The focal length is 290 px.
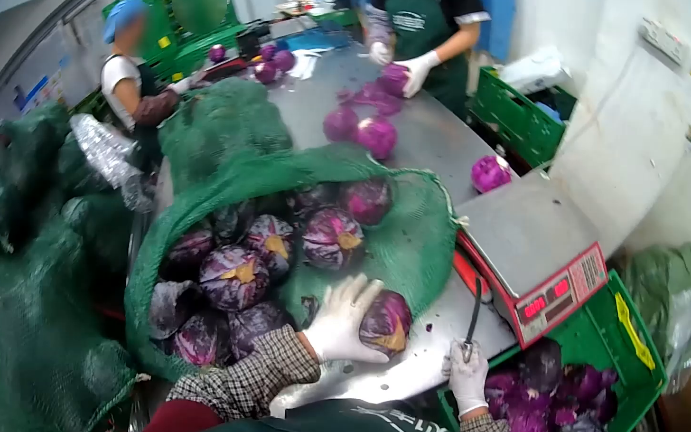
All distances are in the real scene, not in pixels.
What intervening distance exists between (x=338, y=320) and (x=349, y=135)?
1.767 ft

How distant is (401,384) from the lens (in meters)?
0.450

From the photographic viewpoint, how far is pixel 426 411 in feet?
1.368

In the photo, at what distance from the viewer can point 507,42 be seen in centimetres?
138.1

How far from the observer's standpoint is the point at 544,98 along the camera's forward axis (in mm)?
1369

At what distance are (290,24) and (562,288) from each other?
6.195 feet

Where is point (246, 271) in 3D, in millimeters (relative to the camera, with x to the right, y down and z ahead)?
(-166, 89, 458)

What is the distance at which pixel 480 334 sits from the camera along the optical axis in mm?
485

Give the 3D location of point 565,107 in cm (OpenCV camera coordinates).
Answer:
(107.8, -57.6, 106.9)

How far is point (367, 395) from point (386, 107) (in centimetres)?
91.2

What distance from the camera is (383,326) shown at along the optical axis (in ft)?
1.341

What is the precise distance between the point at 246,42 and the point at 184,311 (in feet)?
5.772

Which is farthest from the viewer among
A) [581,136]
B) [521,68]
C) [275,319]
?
[521,68]

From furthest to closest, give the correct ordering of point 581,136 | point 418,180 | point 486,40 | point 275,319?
point 486,40, point 581,136, point 418,180, point 275,319

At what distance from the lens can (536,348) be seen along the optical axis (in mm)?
507

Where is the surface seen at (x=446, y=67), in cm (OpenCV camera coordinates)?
(41.2, -64.0, 106.4)

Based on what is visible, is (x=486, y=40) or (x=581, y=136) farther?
(x=486, y=40)

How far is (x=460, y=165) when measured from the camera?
3.830 ft

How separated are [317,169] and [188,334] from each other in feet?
1.406

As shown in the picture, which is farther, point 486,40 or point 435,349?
point 486,40

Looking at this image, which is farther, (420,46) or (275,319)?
(420,46)

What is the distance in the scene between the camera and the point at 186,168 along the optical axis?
0.686m

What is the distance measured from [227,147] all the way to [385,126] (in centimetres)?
43.6
